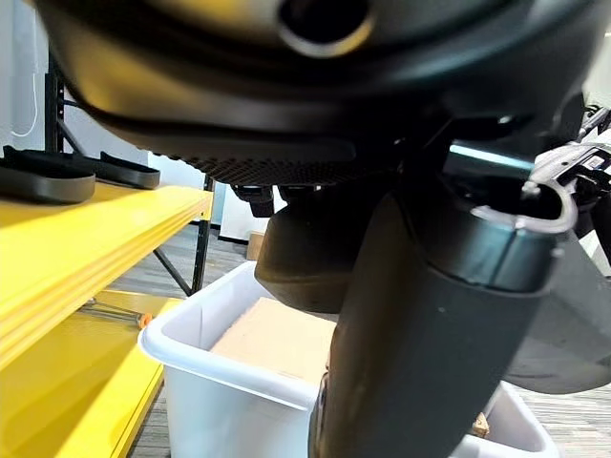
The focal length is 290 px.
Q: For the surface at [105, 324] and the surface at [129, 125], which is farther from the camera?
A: The surface at [105, 324]
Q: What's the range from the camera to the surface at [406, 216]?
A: 5.8 centimeters
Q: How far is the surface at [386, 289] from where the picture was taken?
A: 6.1 centimeters
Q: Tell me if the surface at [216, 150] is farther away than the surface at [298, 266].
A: No
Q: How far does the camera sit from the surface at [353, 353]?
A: 7.0 centimeters
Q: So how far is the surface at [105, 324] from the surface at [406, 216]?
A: 103.7 centimeters
